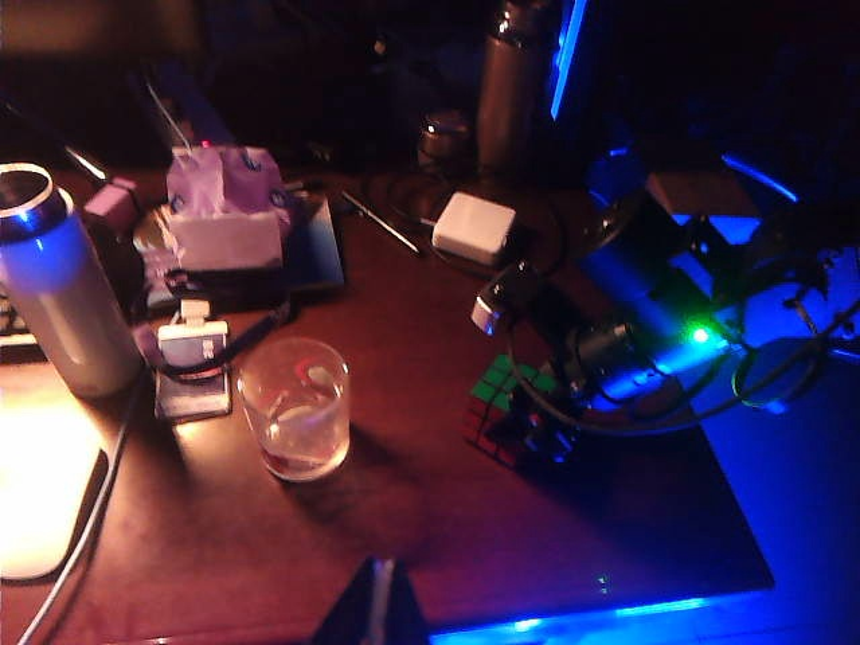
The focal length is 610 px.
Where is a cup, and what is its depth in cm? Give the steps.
Pixel: (293, 423)
Edge pixels: (294, 336), (294, 481)
Size in the image = 481 - 336 = 145 px
True size ≈ 11.6 cm
Depth = focal length * true size / size in the image = 610 * 11.6 / 145 = 48.8 cm
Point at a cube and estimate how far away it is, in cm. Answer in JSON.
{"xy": [496, 410], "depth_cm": 48.1}
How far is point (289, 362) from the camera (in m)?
0.490
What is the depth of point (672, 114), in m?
1.023
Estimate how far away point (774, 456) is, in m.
1.425
